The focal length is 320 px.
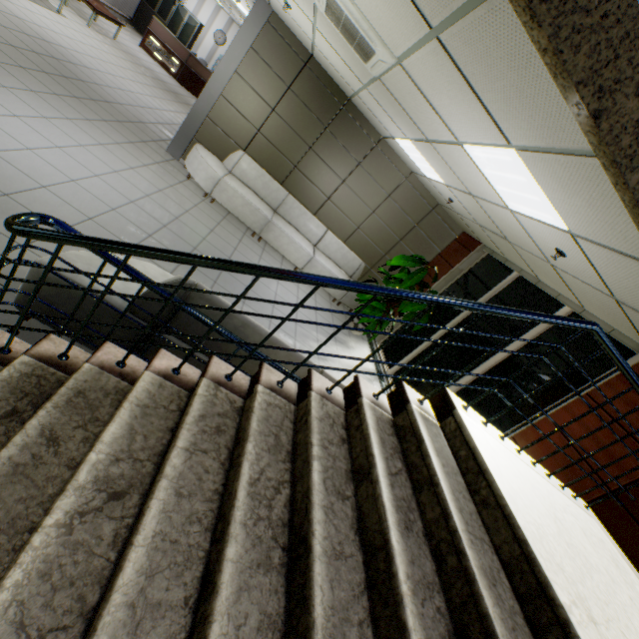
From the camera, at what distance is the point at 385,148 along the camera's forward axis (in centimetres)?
691

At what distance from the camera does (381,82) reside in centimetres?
390

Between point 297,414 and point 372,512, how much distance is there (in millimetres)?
732

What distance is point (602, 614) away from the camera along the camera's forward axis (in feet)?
4.99

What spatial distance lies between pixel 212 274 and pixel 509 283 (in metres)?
5.32

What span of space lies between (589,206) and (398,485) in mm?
2301

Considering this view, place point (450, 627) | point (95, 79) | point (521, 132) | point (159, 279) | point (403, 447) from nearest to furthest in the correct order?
1. point (450, 627)
2. point (403, 447)
3. point (521, 132)
4. point (159, 279)
5. point (95, 79)

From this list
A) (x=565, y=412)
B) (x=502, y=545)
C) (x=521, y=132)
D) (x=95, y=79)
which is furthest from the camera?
(x=95, y=79)

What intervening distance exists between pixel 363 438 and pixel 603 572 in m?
1.76

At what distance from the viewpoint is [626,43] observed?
1324 millimetres

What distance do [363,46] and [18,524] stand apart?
4383mm

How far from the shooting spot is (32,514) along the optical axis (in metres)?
1.30

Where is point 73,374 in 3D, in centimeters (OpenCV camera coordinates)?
(-138, 31, 180)

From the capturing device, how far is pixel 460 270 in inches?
285

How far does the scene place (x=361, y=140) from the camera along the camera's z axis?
682 centimetres

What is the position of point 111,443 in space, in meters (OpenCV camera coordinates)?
(-0.99, 0.59, 1.52)

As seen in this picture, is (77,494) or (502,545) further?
(502,545)

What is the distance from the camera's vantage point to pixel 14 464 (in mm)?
1367

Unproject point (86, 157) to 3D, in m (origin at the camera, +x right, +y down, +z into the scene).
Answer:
(-3.23, -2.25, 4.43)

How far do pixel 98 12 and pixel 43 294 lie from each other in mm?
11743

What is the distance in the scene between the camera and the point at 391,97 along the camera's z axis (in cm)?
403

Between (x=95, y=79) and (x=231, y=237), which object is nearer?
(x=231, y=237)

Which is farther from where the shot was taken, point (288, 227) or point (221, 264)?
point (288, 227)
